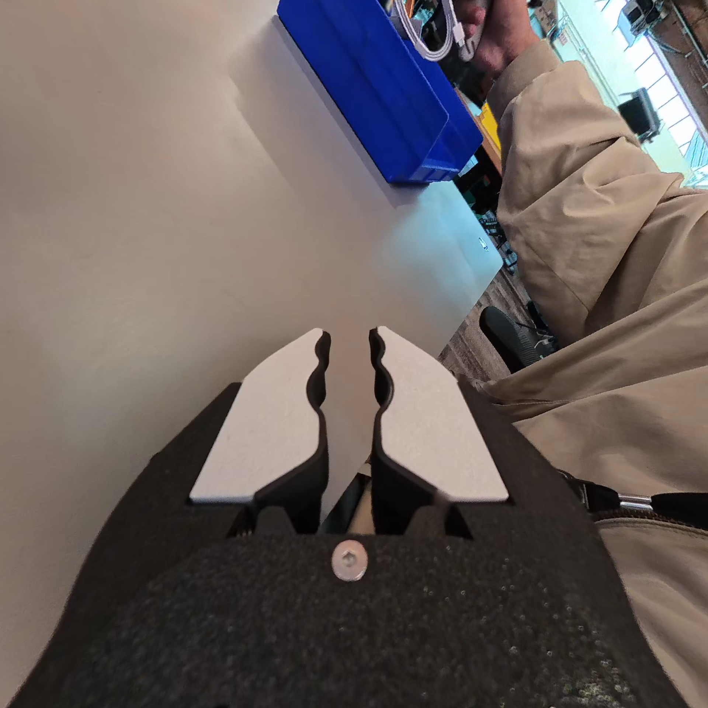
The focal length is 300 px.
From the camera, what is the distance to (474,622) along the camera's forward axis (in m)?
0.043

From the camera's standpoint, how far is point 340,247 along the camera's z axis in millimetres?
274

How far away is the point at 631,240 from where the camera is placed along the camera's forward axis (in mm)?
341

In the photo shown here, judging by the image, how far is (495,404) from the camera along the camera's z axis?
391mm

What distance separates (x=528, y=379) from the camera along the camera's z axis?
354mm

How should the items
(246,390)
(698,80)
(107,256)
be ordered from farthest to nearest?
(698,80), (107,256), (246,390)

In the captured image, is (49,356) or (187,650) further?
(49,356)

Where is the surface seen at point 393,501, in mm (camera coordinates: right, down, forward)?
(10, 36, 73)

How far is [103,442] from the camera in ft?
0.375

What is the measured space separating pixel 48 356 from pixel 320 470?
12.0cm

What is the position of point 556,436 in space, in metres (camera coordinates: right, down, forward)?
(0.192, 0.078, 0.281)

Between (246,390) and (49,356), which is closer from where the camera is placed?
(246,390)

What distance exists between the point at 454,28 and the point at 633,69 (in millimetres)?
7099

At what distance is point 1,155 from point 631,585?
40.5 cm

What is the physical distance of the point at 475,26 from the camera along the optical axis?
40.8 centimetres

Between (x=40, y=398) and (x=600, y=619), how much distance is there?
0.166 meters

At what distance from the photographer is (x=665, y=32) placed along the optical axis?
14.516 ft

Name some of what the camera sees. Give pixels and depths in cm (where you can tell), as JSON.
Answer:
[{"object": "table", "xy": [153, 229], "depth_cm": 16.2}, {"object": "beige sleeve", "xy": [593, 229], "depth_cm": 35.5}, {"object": "coiled white cable", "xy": [433, 42]}, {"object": "blue bin", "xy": [383, 96], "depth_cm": 36.9}]
